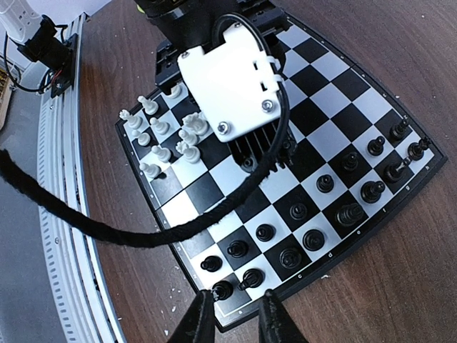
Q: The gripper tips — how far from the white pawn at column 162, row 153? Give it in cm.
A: 18.9 centimeters
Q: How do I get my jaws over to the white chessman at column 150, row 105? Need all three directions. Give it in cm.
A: Left: 10.1 centimeters, up: 4.8 centimeters and forward: 21.8 centimeters
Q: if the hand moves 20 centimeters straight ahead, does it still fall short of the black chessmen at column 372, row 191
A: No
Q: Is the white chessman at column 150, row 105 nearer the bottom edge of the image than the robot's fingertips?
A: No
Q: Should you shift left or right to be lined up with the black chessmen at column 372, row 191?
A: Right
